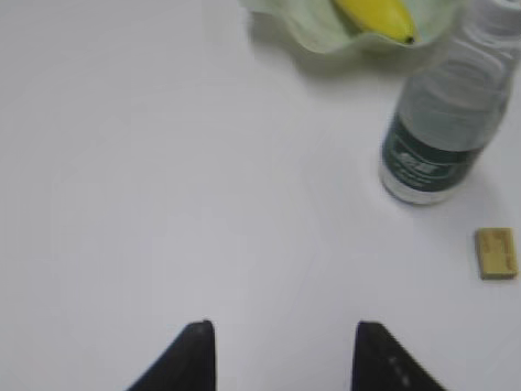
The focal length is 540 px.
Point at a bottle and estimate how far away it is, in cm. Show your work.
Pixel: (452, 106)
Edges: (431, 67), (507, 101)
Apparent size = √((507 − 431)² + (101 − 67)²) = 83 px
True size ≈ 4.0 cm
Depth = focal length × true size ÷ apparent size = 540 × 4.0 ÷ 83 = 26.0 cm
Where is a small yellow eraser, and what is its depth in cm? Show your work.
Pixel: (494, 241)
Edges: (492, 229), (500, 279)
Apparent size = √((500 − 492)² + (279 − 229)²) = 51 px
True size ≈ 3.1 cm
Depth = focal length × true size ÷ apparent size = 540 × 3.1 ÷ 51 = 32.8 cm
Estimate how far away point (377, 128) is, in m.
0.392
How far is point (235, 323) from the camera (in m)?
0.330
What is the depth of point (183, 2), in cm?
46.2
